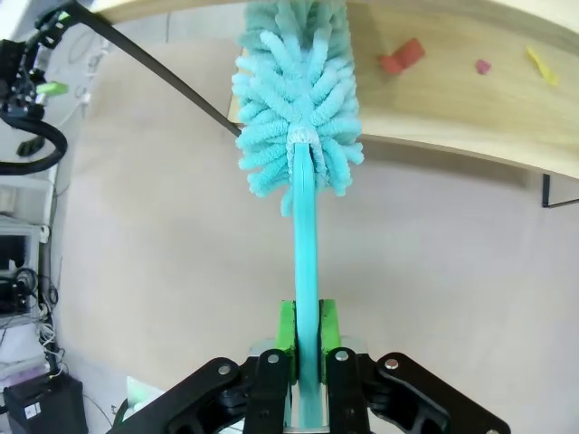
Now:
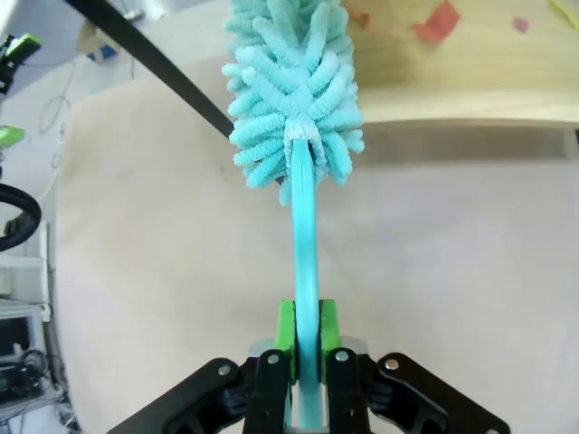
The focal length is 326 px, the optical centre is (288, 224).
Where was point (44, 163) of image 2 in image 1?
[68, 92]
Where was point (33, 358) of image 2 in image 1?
[24, 276]
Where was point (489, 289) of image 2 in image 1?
[421, 282]
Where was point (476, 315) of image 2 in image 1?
[404, 301]
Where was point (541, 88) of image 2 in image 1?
[478, 125]
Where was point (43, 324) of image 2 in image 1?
[40, 244]
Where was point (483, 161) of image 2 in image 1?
[441, 173]
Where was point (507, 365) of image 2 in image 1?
[426, 353]
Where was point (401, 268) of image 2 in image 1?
[347, 246]
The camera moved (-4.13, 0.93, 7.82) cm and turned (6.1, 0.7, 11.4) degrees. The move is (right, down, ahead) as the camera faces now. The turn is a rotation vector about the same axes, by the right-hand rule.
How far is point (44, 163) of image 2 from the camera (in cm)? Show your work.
Same point in image 1: (68, 92)
Lens distortion: too large to triangulate
Depth by eye ≈ 165.2 cm
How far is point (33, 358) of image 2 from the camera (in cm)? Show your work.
Same point in image 1: (24, 276)
Lens distortion: too large to triangulate
Depth by eye ≈ 129.5 cm
